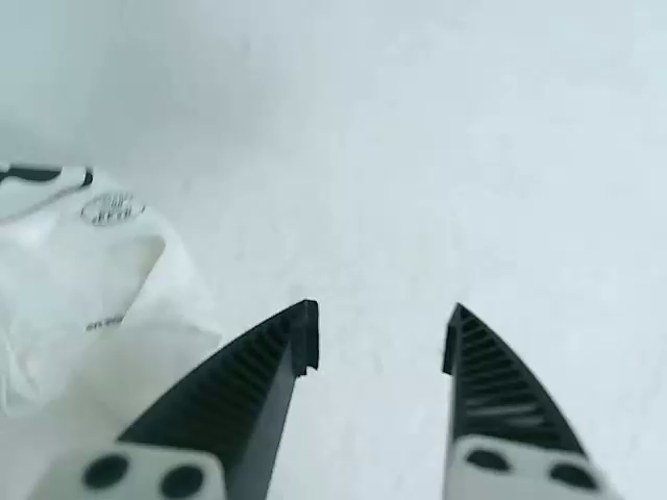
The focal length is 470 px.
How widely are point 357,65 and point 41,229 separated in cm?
20.9

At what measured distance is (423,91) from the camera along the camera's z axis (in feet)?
0.91

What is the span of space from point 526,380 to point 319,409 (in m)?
0.19

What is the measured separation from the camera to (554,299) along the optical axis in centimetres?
27.0

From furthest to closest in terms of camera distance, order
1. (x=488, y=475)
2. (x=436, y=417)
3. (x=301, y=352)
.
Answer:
1. (x=436, y=417)
2. (x=301, y=352)
3. (x=488, y=475)

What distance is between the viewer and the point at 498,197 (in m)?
0.27

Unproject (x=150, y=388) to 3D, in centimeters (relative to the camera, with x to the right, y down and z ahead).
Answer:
(-11.2, 8.0, 27.3)

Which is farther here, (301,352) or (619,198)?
(619,198)

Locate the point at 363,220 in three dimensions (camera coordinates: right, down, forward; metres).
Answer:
(0.011, -0.018, 0.274)

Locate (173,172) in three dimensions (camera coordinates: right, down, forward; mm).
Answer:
(-101, -46, 277)

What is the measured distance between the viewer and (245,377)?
0.10 m

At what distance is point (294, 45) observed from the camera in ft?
0.92

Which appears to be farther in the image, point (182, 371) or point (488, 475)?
point (182, 371)

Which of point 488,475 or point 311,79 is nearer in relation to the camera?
point 488,475

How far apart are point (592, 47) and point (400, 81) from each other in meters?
0.11

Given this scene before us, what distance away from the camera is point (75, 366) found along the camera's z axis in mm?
273

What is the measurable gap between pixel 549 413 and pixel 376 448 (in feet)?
0.66

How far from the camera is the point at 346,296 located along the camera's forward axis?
0.27 meters

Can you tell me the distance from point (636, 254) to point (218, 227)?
24.2 centimetres

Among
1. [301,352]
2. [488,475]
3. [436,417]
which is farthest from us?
[436,417]

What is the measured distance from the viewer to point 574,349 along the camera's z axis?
0.27 metres

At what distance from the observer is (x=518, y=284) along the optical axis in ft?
0.89

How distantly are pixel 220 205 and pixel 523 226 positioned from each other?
17.7 centimetres
